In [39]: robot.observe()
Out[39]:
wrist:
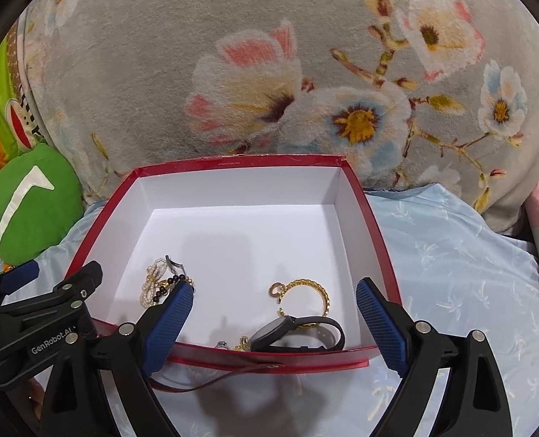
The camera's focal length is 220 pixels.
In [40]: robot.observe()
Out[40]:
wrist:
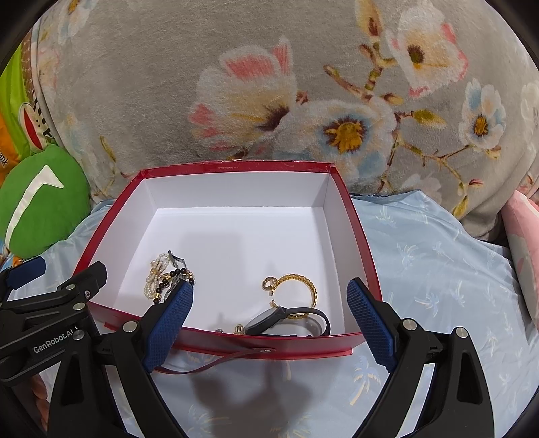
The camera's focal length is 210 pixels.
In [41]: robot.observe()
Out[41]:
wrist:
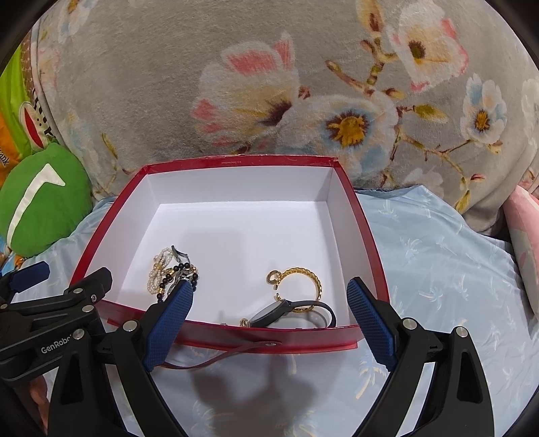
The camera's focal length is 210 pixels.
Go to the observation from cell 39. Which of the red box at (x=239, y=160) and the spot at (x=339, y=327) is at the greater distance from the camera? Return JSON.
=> {"value": "red box at (x=239, y=160)"}
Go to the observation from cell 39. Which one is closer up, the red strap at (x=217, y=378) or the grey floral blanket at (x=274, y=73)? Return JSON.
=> {"value": "red strap"}
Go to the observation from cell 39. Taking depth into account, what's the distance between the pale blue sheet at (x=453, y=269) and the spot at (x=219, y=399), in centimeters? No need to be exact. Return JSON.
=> {"value_cm": 36}
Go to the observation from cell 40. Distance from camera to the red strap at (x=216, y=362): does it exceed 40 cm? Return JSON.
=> {"value": false}
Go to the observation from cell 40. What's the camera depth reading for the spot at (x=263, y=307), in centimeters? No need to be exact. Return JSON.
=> {"value_cm": 24}
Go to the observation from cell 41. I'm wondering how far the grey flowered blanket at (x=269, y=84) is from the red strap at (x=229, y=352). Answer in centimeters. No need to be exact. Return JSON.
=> {"value_cm": 35}
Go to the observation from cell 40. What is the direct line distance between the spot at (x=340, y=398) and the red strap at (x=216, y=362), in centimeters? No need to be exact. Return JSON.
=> {"value_cm": 14}
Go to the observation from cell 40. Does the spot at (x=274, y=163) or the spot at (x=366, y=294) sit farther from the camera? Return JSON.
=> {"value": "spot at (x=274, y=163)"}
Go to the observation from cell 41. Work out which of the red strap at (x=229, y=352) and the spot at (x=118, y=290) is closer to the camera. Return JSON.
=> {"value": "red strap at (x=229, y=352)"}
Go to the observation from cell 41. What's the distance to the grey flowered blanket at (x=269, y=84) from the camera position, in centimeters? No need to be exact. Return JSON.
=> {"value_cm": 26}
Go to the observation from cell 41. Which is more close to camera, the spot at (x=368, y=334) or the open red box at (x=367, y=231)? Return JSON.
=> {"value": "spot at (x=368, y=334)"}
